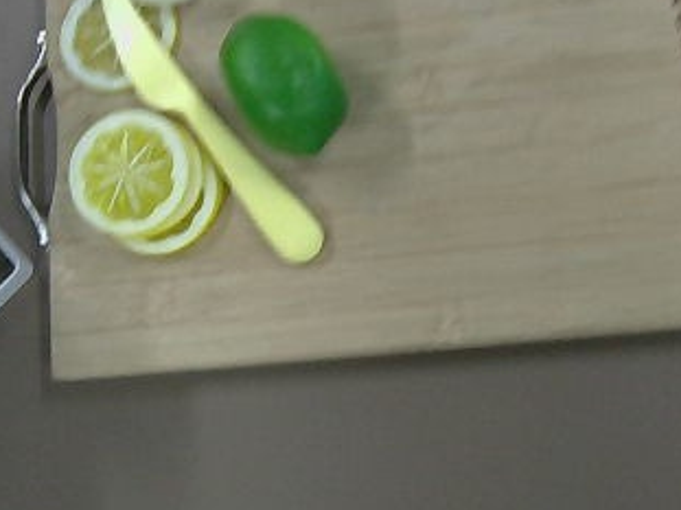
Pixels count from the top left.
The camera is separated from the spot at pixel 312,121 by 43.2 cm.
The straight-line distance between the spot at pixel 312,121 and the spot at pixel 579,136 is 11.8 cm.
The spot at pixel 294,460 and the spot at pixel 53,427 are 11.7 cm apart.
